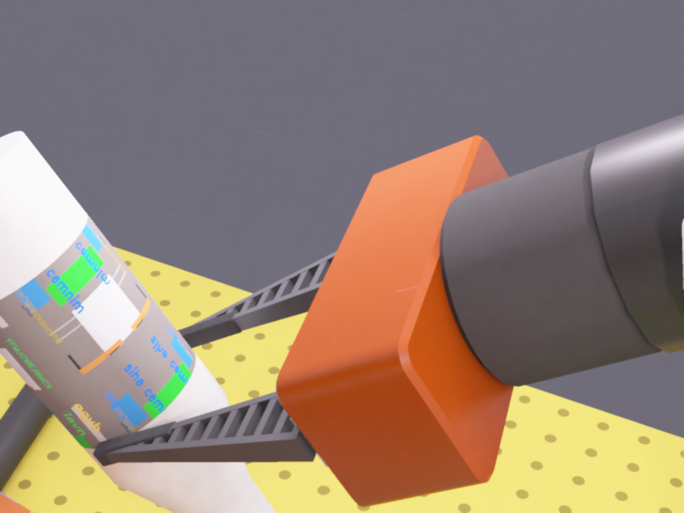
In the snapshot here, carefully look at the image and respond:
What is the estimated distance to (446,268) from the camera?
356mm

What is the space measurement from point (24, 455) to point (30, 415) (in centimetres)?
2.5

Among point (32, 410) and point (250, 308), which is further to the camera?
point (32, 410)

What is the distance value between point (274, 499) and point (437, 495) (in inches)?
3.91

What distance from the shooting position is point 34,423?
69.7 centimetres

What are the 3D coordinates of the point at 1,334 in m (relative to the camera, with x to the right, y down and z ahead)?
(-0.128, 0.029, 0.423)

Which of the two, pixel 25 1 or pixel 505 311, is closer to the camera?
pixel 505 311

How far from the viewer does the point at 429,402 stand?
332 millimetres

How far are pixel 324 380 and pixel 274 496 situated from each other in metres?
0.36

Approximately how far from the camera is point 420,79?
253.8cm

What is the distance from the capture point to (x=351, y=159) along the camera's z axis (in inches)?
88.28

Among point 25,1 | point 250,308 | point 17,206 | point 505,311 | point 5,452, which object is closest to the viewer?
point 505,311

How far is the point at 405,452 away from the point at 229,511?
15.7 centimetres

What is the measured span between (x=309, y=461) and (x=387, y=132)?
1993 millimetres

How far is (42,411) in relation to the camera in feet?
2.31

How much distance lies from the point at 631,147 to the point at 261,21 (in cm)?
251.9

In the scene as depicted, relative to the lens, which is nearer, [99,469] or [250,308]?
[250,308]

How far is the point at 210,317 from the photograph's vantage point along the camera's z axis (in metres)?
0.49

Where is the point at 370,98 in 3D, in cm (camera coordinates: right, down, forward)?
(6.2, -34.6, 245.6)

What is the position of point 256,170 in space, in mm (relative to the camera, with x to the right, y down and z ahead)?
(-168, -168, 2199)

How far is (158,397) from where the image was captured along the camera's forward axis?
1.452ft

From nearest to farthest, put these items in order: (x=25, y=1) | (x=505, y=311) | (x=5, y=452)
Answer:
1. (x=505, y=311)
2. (x=5, y=452)
3. (x=25, y=1)

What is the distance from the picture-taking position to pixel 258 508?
49.0 cm
